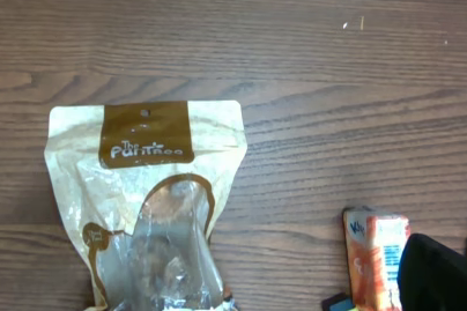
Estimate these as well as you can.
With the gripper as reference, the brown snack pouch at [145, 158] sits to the left.
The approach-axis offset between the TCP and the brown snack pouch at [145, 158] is 16.5 centimeters.
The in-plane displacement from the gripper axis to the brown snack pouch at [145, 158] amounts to 2.5 centimeters to the left and 7.1 centimeters down.
